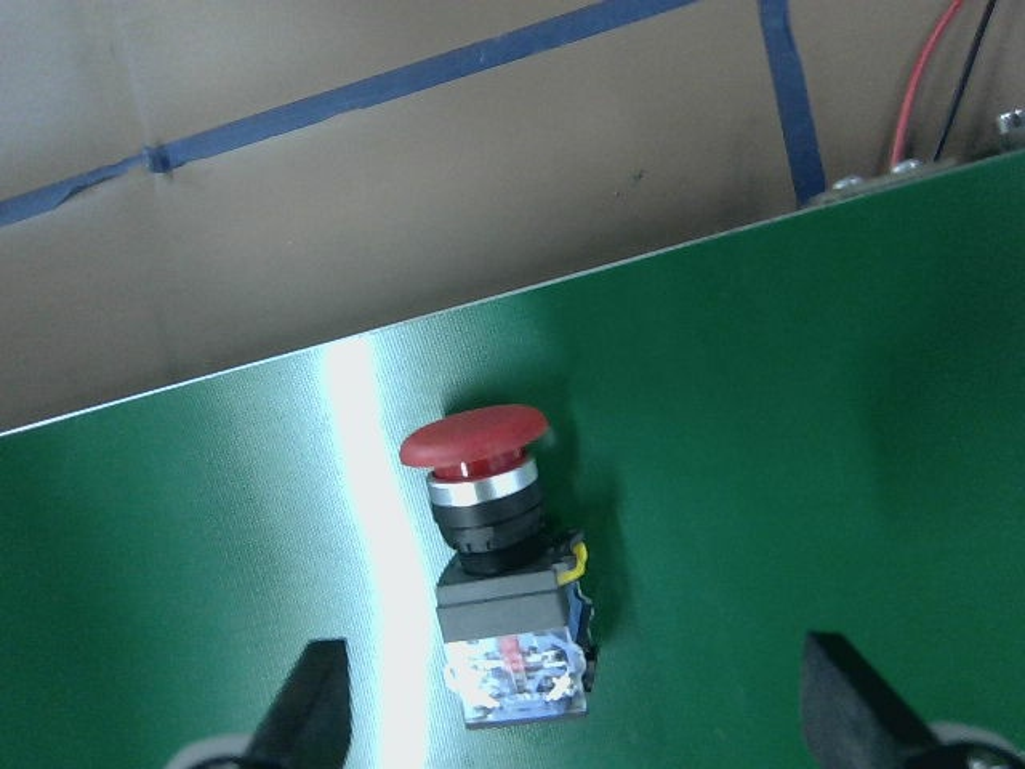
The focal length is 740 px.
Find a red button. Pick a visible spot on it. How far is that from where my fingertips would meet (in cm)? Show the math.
Where the fingertips would meet: pixel (572, 658), depth ≈ 16.0 cm
Red button: pixel (482, 441), depth ≈ 18.7 cm
Forward = object depth - fingertip depth = 18.7 - 16.0 = 2.7 cm
Right of the fingertips ≈ -2.1 cm
Down from the fingertips ≈ -4.4 cm
Straight-line distance = sqrt(forward^2 + right^2 + down^2) = sqrt(2.7^2 + (-2.1)^2 + (-4.4)^2) = 5.6 cm
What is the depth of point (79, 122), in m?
0.30
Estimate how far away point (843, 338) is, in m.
0.19
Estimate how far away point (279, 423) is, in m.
0.22
